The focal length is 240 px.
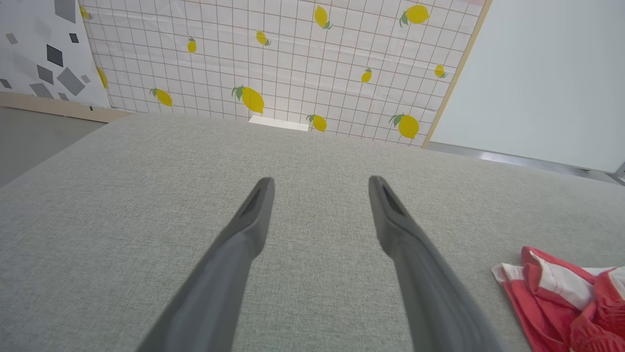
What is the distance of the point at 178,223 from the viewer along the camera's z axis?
0.207m

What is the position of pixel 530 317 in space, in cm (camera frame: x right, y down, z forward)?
(16.4, 11.3, 16.7)

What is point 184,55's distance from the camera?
796 millimetres

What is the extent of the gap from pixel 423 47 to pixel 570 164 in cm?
108.4

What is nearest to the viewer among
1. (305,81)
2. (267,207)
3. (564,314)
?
(267,207)

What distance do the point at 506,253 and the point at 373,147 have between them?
21.5cm

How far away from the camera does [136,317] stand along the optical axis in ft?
0.477

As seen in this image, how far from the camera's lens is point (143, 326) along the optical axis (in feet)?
0.466

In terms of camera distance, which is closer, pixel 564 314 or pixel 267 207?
pixel 267 207

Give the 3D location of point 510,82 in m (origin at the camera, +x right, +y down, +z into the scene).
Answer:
(0.812, -0.339, 0.939)

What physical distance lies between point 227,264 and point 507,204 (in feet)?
1.172

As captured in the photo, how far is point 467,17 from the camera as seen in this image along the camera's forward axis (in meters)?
0.684

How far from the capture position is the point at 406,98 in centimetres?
83.0

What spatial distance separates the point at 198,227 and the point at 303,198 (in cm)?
10.2

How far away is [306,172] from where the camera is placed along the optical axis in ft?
0.952

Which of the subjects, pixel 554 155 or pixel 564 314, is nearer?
pixel 564 314

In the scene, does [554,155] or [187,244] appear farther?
[554,155]

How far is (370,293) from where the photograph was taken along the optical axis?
0.580 feet

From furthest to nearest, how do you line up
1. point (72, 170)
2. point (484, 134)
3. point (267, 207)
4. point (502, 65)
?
point (484, 134) → point (502, 65) → point (72, 170) → point (267, 207)

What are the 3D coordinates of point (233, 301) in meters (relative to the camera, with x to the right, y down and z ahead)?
(-0.022, 0.038, 0.066)

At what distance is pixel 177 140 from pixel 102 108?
0.920 metres

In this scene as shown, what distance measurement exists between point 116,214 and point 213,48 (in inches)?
28.73

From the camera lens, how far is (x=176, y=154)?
0.293 m
